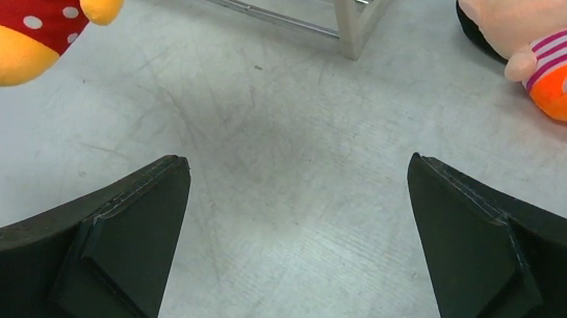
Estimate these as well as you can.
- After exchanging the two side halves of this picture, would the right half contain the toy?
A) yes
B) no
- B
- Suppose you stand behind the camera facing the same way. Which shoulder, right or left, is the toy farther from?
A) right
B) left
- B
